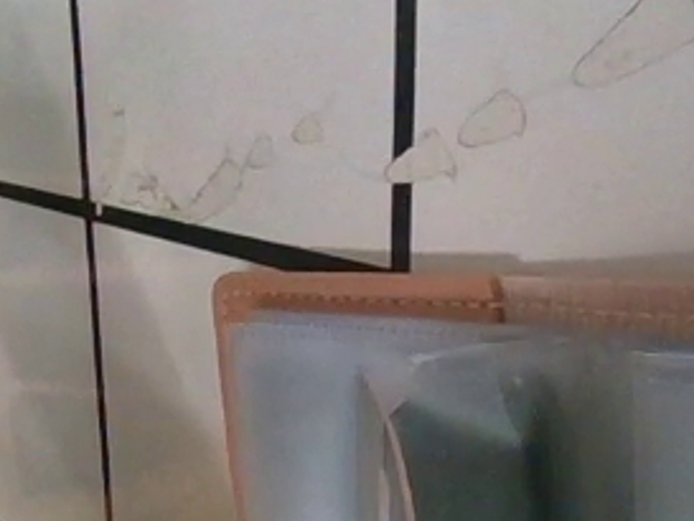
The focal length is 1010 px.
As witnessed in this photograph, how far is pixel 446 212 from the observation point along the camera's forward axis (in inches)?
4.77

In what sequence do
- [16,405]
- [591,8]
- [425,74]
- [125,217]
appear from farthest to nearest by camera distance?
[16,405], [125,217], [425,74], [591,8]

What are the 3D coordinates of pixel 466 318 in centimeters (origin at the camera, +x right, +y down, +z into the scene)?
(1.3, 0.7, 11.1)

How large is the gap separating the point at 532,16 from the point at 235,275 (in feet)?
0.232

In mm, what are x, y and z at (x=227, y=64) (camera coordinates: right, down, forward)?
(-18, -29, 159)

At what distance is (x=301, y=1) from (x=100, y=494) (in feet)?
0.421

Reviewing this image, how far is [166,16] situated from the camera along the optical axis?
0.173 meters

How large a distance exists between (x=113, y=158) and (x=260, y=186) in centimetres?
5.3

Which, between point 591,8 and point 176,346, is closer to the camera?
point 591,8

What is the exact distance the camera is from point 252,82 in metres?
0.153

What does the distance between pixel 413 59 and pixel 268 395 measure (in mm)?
47

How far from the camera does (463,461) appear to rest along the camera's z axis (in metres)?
0.108

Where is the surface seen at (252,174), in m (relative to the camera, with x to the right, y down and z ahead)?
(-0.014, -0.013, 0.156)

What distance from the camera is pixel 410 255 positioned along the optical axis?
0.127m

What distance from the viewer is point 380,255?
0.435 ft

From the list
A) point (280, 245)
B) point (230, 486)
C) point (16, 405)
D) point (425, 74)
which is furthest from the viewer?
point (16, 405)

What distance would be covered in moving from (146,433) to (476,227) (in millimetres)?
105

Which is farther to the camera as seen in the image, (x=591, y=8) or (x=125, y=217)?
(x=125, y=217)

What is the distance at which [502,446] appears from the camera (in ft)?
0.349

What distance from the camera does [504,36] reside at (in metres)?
0.112

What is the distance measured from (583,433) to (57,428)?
17.0 cm

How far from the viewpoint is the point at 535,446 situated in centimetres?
10.5
